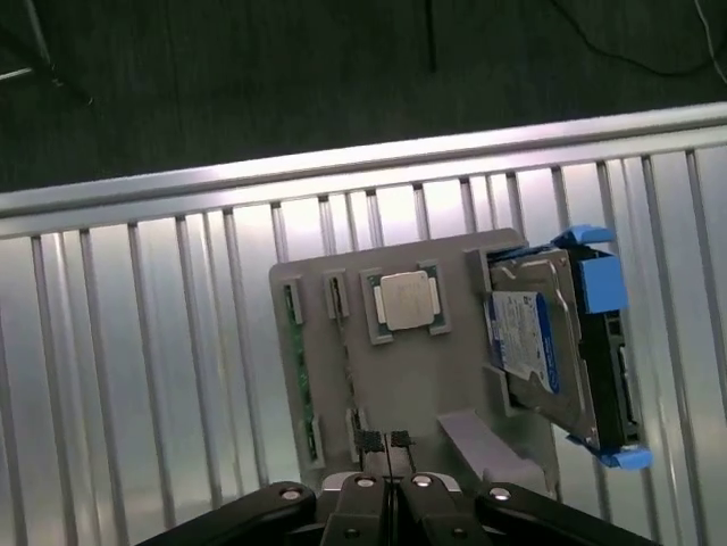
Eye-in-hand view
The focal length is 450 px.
Which has the lower depth value, the holder at (399, 388) or the surface at (471, 63)?
The holder at (399, 388) is closer to the camera.
How far off is the ram stick at (299, 375) from whoever took this picture?
Around 0.336 metres.
Compare the surface at (73, 309) with the surface at (598, 431): which one is closer to the camera?
The closer one is the surface at (598, 431).
Check: the surface at (58, 31) nearer than 0.83 metres to camera? Yes or no?
No.
From this vantage point, how far off is the surface at (303, 355)?
That's 0.356 metres.
How far from the camera would you say the surface at (529, 57) is?
It's roughly 1.272 metres from the lens.
If I'm looking through this camera, how far away is the surface at (475, 63)?
It's about 1.262 metres away.
Estimate the distance that separates the ram stick at (299, 375) and the holder at (399, 388).
Around 0.083 metres.
